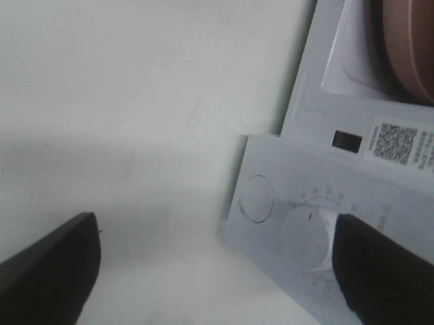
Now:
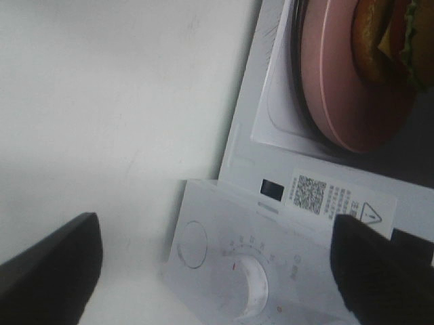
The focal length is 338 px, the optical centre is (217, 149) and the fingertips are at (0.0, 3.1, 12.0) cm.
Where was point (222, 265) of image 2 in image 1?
[295, 217]
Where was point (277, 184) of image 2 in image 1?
[353, 135]
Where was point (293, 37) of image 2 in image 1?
out of view
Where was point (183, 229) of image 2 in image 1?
[245, 184]
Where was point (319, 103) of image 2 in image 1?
[405, 47]
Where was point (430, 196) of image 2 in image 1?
out of view
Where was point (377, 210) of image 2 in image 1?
out of view
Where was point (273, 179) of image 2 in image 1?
[349, 129]
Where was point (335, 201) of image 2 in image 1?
[427, 149]
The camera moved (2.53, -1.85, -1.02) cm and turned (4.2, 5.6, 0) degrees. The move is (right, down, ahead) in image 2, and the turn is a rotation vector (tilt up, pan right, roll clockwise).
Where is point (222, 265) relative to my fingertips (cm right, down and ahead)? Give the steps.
Same point in image 1: (295, 217)
Lens distortion: small
Without the rotation = (295, 217) rotated by (-4.2, -5.6, 0) degrees = (262, 242)
Parallax in x = 262 - 222 = 40 px
Pixels from centre = 262 - 217 = 45 px
Depth = (focal length · move right - pixels from centre · move ahead) / parallax = (338 · 2.53 - 45 · (-1.02)) / 40 = (855.14 - (-45.9)) / 40 = 901.04 / 40 = 22.5 cm
Right of the camera = (x - centre x) · depth / focal length = (222 - 217) · 22.5 / 338 = 0.3 cm
Down from the camera = (y - centre y) · depth / focal length = (265 - 149) · 22.5 / 338 = 7.7 cm
From the fingertips = (right, down, depth) - fingertips = (0.3, 7.7, 22.5) - (0.0, 3.1, 12.0) = (0.3, 4.6, 10.5) cm
If I closed now, would that point be between the fingertips? no
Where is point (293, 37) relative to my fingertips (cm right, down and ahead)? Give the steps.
Same point in image 1: out of view, so can't triangulate
Depth by eye ≈ 28.3 cm
Right of the camera = (x - centre x) · depth / focal length = (293 - 217) · 28.3 / 338 = 6.4 cm
Down from the camera = (y - centre y) · depth / focal length = (37 - 149) · 28.3 / 338 = -9.4 cm
From the fingertips = (right, down, depth) - fingertips = (6.4, -9.4, 28.3) - (0.0, 3.1, 12.0) = (6.4, -12.5, 16.3) cm
If I closed now, would that point be between the fingertips? no
